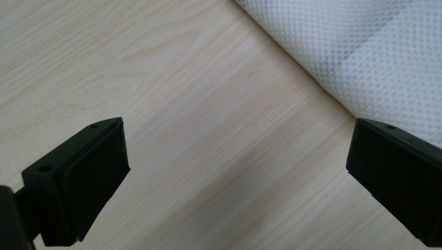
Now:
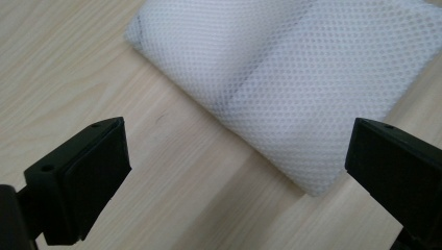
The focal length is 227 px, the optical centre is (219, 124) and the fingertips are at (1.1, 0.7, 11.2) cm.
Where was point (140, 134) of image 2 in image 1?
[231, 86]
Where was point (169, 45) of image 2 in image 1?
[274, 3]
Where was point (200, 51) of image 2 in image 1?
[309, 12]
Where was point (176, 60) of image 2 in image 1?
[280, 20]
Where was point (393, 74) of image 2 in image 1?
out of view
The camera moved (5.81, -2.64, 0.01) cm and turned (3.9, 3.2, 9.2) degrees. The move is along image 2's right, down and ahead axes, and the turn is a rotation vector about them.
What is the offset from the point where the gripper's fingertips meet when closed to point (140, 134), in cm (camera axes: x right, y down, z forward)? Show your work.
In image 1: (231, 86)
Lens distortion: small
With the camera's turn undone = (231, 86) rotated by (-3.9, -3.2, -9.2) degrees = (213, 101)
Disparity in x = 213 − 140 = 73 px
Pixels from centre = 213 − 219 = -6 px
Depth = (focal length × move right − pixels from centre × move ahead) ÷ disparity = (227 × 5.81 − (-6) × 0.01) ÷ 73 = (1318.87 − (-0.06)) ÷ 73 = 1318.93 ÷ 73 = 18.1 cm
Right of the camera = (x − centre x) × depth ÷ focal length = (140 − 219) × 18.1 ÷ 227 = -6.3 cm
Down from the camera = (y − centre y) × depth ÷ focal length = (134 − 124) × 18.1 ÷ 227 = 0.8 cm
From the fingertips = (right, down, depth) − fingertips = (-6.3, 0.8, 18.1) − (1.1, 0.7, 11.2) = (-7.4, 0.1, 6.9) cm
Is that point where the fingertips would close? no
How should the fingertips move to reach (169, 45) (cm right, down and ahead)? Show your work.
In image 1: (274, 3)
Lens distortion: small
With the camera's turn undone = (274, 3) rotated by (-3.9, -3.2, -9.2) degrees = (241, 17)
Disparity in x = 241 − 169 = 72 px
Pixels from centre = 241 − 219 = 22 px
Depth = (focal length × move right − pixels from centre × move ahead) ÷ disparity = (227 × 5.81 − 22 × 0.01) ÷ 72 = (1318.87 − 0.22) ÷ 72 = 1318.65 ÷ 72 = 18.3 cm
Right of the camera = (x − centre x) × depth ÷ focal length = (169 − 219) × 18.3 ÷ 227 = -4.0 cm
Down from the camera = (y − centre y) × depth ÷ focal length = (45 − 124) × 18.3 ÷ 227 = -6.4 cm
From the fingertips = (right, down, depth) − fingertips = (-4.0, -6.4, 18.3) − (1.1, 0.7, 11.2) = (-5.1, -7.1, 7.1) cm
Is that point where the fingertips would close? no
